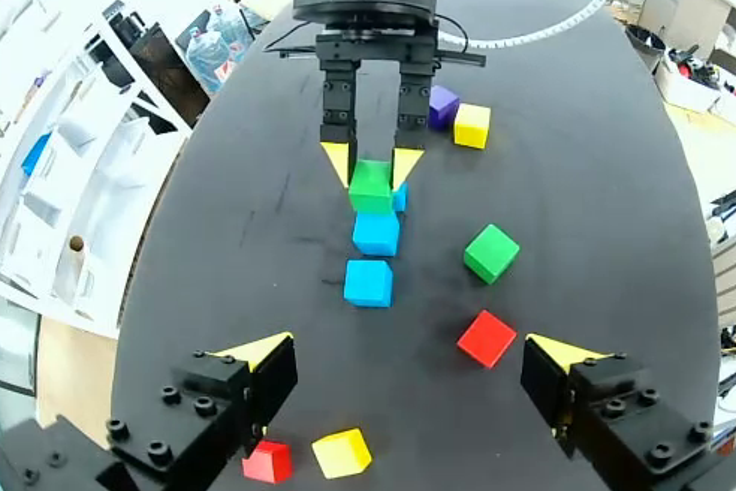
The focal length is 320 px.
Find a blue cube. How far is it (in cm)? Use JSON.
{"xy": [368, 285], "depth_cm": 22.7}
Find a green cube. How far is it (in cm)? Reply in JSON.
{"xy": [491, 253], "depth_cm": 22.6}
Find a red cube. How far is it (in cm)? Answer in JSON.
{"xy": [488, 337], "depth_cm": 20.1}
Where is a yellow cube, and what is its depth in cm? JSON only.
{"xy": [341, 452], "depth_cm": 17.4}
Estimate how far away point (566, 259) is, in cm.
24.4
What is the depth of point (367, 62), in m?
0.390
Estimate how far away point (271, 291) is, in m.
0.266
